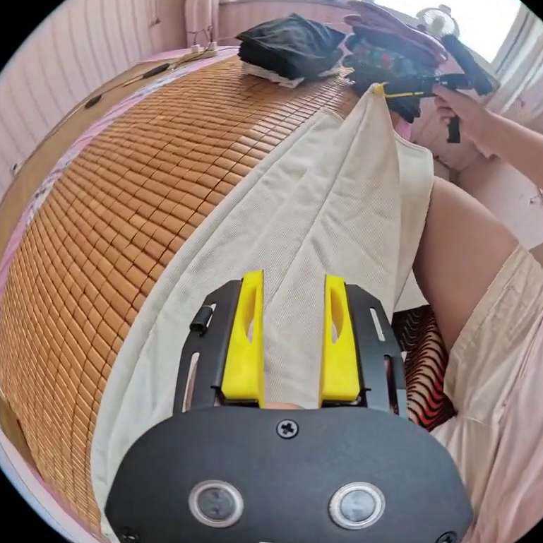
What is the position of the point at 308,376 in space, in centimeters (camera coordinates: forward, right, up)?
(21.6, 4.2, -12.6)

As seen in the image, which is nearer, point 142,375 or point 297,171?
point 142,375

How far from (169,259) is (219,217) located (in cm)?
9.6

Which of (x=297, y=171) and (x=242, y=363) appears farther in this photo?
(x=297, y=171)

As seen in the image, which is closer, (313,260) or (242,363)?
(242,363)

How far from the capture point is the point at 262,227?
274 millimetres

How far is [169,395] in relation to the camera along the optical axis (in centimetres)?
19.9

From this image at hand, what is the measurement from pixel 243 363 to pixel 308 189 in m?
0.277

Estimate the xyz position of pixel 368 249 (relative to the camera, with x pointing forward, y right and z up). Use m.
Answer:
(0.250, 0.133, 0.030)

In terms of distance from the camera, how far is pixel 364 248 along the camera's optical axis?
251 mm

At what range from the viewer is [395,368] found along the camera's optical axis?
0.062 metres

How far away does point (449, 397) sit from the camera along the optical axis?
0.634 feet

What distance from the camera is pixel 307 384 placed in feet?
0.699

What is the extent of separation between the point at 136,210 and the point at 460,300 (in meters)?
0.560

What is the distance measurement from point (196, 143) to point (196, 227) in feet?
0.742

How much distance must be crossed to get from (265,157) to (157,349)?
34.5 cm

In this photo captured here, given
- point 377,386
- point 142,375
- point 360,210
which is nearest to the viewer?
point 377,386

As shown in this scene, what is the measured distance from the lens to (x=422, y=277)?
29.6cm

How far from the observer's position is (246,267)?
252 mm

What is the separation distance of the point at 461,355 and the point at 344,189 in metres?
0.313

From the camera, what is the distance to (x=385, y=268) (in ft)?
0.790

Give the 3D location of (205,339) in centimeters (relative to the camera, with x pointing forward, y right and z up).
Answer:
(8.0, -2.8, -2.8)

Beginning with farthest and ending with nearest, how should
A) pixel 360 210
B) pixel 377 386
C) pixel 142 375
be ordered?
pixel 360 210 → pixel 142 375 → pixel 377 386
